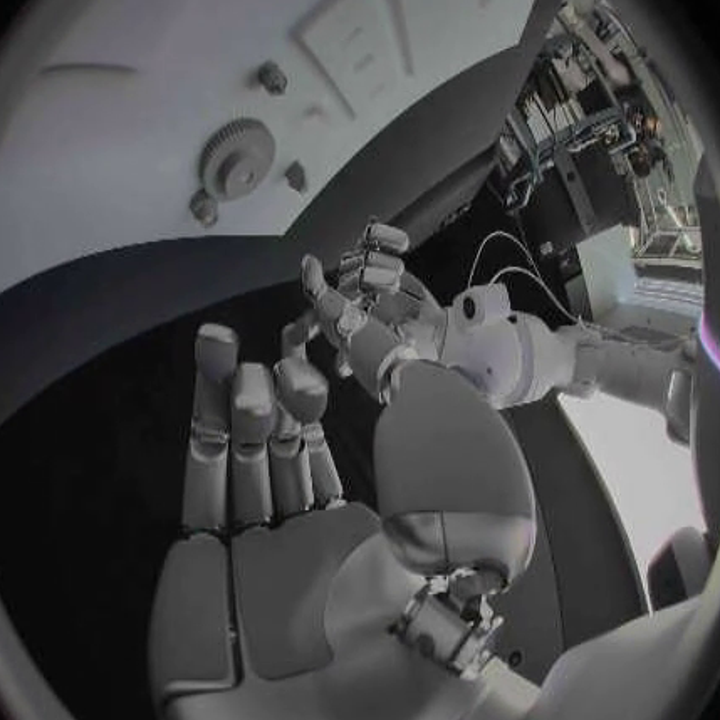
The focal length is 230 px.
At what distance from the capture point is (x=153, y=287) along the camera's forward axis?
0.176 meters

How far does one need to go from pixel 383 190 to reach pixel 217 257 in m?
0.339

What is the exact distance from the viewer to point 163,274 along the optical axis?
0.176 metres

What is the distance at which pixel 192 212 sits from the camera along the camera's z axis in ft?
0.447

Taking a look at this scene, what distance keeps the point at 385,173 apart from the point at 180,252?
0.334m

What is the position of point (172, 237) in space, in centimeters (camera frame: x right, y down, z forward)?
(-16.1, -8.9, 14.5)

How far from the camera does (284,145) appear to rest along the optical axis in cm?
15.9

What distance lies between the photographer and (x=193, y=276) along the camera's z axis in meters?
0.225

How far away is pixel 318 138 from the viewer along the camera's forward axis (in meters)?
0.178

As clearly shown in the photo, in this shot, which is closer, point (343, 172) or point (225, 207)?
point (225, 207)

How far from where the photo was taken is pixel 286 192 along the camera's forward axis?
0.734 feet

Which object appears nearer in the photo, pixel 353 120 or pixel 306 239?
pixel 353 120

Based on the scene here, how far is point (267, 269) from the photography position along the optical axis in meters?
0.386

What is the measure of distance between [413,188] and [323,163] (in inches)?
15.39

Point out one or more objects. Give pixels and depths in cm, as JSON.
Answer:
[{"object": "gear", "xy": [237, 156], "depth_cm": 12.0}]

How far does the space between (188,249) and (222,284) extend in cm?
12.0

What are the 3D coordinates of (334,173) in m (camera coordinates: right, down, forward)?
(-0.029, -0.190, 0.252)

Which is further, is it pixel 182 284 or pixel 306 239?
pixel 306 239
